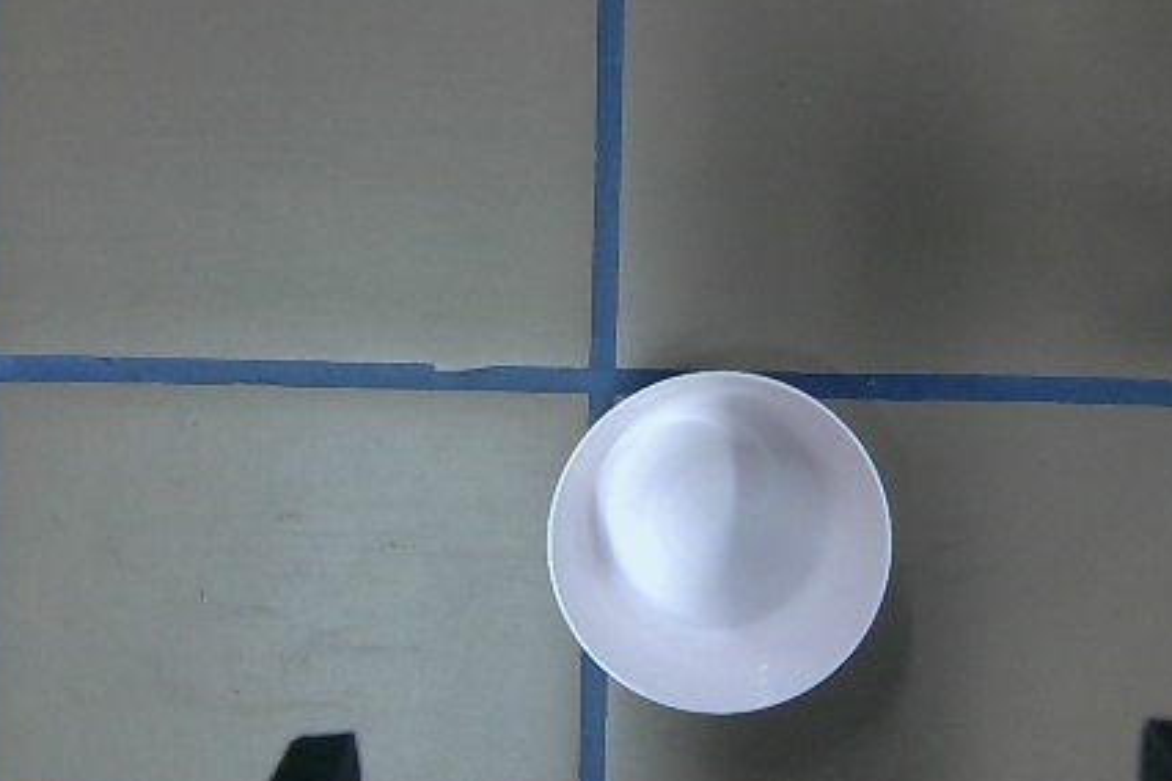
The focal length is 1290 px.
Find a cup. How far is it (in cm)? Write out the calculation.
Pixel: (719, 512)
Edge pixels: (548, 543), (890, 543)
Apparent size = 890 - 548 = 342 px
Actual size ≈ 11.9 cm
Depth = focal length · actual size / apparent size = 1290 · 11.9 / 342 = 44.9 cm
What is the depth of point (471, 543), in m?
0.493
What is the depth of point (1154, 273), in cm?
48.2
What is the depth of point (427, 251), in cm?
48.7
